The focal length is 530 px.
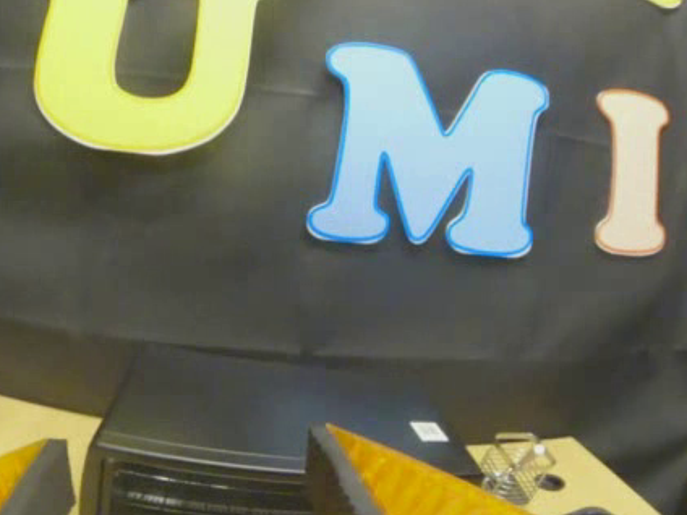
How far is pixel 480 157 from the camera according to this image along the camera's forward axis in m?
0.736

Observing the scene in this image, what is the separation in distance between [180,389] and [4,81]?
529mm

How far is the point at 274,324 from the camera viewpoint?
2.292ft

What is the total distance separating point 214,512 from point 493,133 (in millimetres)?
667

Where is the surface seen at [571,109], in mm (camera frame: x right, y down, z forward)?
(393, -252, 768)

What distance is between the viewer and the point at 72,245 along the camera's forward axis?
0.622m

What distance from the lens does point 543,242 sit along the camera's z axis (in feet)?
2.522

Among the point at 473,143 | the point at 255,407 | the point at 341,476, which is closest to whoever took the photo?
the point at 341,476

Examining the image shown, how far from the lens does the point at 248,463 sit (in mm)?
379

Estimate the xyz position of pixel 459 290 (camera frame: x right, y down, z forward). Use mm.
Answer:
(171, 56, 746)

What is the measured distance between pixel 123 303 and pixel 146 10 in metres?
0.479

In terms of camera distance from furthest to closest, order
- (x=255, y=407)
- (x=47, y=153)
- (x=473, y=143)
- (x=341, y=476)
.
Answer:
(x=473, y=143), (x=47, y=153), (x=255, y=407), (x=341, y=476)

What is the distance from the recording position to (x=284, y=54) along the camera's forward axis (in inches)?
26.22

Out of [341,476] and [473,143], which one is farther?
[473,143]

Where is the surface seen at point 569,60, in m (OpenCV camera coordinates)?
(0.411, -0.347, 0.766)

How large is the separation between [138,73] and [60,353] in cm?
47.5

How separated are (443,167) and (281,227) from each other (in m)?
0.251

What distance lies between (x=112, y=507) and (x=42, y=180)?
1.586ft

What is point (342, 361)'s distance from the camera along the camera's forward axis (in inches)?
28.55

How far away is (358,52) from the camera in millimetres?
679

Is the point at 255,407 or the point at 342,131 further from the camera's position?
the point at 342,131

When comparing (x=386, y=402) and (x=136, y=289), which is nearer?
(x=386, y=402)

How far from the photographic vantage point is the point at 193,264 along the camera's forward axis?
2.175ft
